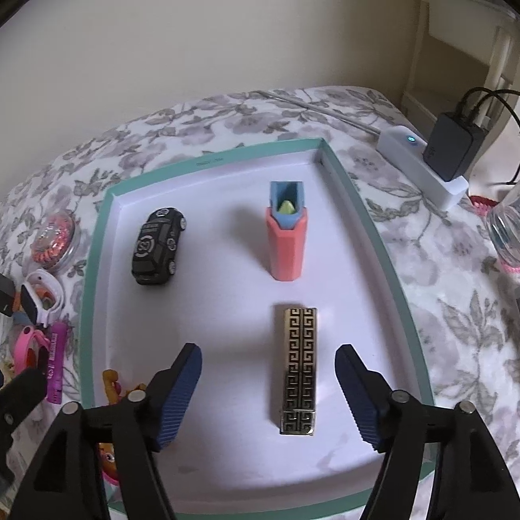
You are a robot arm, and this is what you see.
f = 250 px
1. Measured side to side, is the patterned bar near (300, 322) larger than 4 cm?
No.
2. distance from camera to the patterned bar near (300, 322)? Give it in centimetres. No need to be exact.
About 15 cm.
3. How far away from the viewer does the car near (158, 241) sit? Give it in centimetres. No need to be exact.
About 17 cm.
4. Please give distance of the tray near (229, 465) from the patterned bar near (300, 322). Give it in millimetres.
About 110 mm.
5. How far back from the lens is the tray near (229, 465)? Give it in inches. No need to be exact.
About 5 in.
